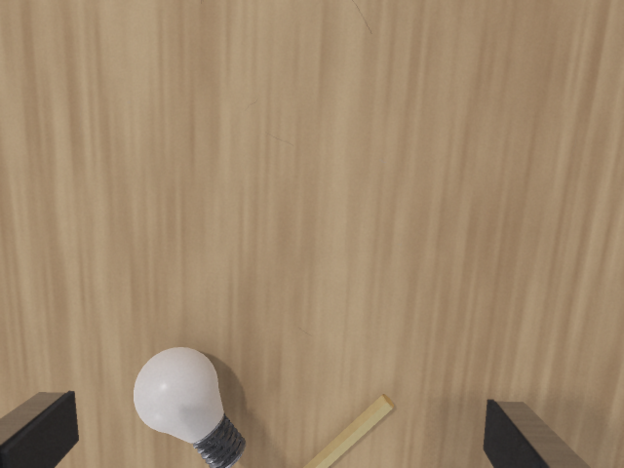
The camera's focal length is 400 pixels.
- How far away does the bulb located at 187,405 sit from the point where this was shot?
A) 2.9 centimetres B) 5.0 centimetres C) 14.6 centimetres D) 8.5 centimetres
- C
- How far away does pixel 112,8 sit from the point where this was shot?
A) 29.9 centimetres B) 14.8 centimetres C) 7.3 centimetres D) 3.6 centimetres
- B
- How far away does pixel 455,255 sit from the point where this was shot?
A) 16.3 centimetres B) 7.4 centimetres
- A
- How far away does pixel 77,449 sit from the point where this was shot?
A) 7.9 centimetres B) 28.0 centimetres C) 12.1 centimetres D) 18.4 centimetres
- D
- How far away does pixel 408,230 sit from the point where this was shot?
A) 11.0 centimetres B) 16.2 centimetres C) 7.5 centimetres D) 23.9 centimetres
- B
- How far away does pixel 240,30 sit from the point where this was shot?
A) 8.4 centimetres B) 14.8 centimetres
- B
